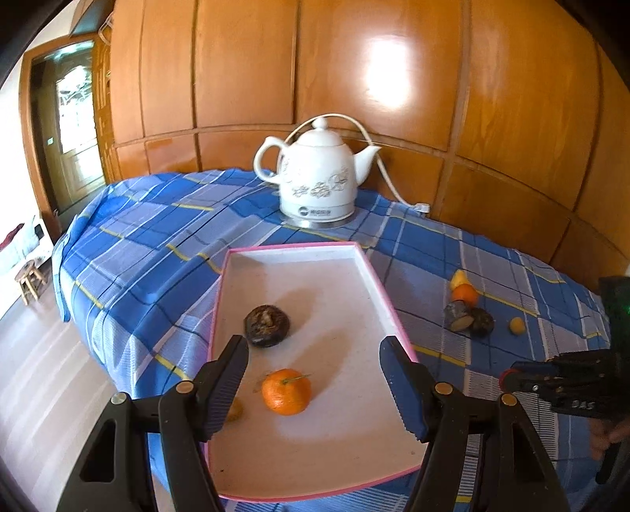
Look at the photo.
Which lies at a shorter distance from the camera: pixel (x=112, y=242) or pixel (x=411, y=323)? Answer in a sentence.

That would be pixel (x=411, y=323).

What is the depth value of pixel (x=375, y=327) in cm? Tell me briefly.

About 26.6 cm.

At what distance from the camera does pixel (x=352, y=195) appear in cm? Answer in a sentence.

It's roughly 42.7 cm from the lens.

Checking: how far is pixel (x=465, y=272) from my camera right now in cm? Tell me briefly.

Close to 36.4 cm.

How far is pixel (x=474, y=270) from where the picture was taken in cm? Tell me briefly.

Approximately 37.0 cm.

what is distance between pixel (x=375, y=327) and pixel (x=411, y=323)
I need it in cm. Tell me briefly.

Around 5.1 cm, point to point.

How far off is pixel (x=297, y=292) from whoever took this picture in cm? Tell me briefly.

Roughly 30.6 cm from the viewpoint.

